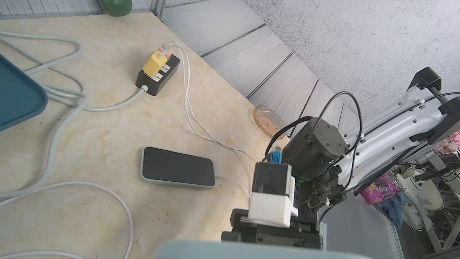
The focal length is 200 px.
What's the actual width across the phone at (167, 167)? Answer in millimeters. The width across the phone at (167, 167) works out to 67 millimeters.
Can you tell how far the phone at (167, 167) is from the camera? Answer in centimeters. The phone at (167, 167) sits 39.8 centimeters from the camera.
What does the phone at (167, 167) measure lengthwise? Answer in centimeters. The object referred to as the phone at (167, 167) is roughly 14.5 centimeters long.
